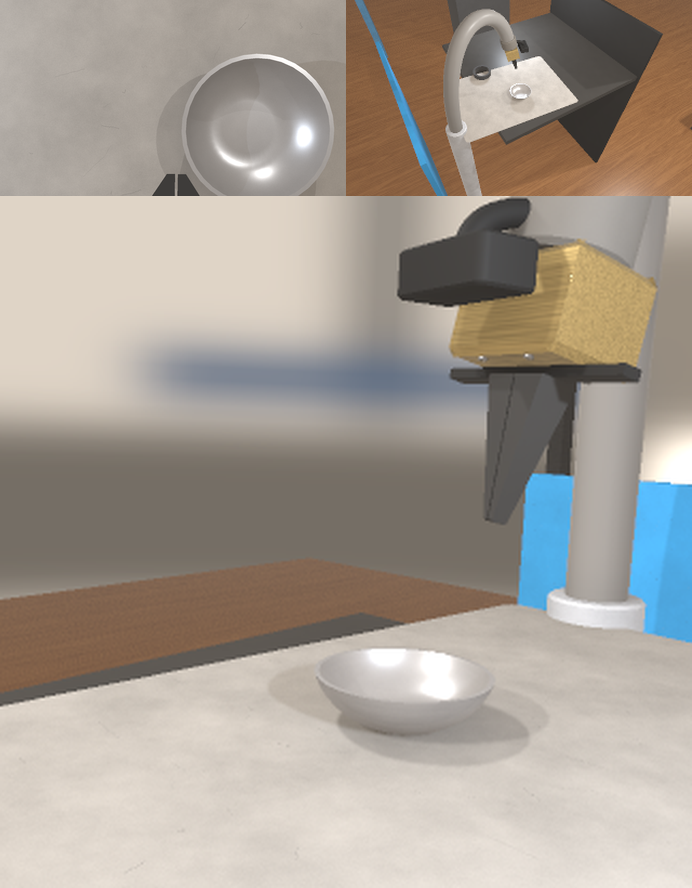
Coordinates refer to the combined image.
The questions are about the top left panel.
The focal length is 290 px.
Q: Give the depth of the bowl near (257, 128) relative to the camera.
A: 22.7 cm
Q: If you measured straight from the surface at (46, 132) to the surface at (44, 54) with a ruler, what would you get?
A: 6.1 cm
Q: what depth is the surface at (117, 64) at
A: 23.0 cm
Q: What is the depth value of the surface at (247, 183)?
A: 21.6 cm
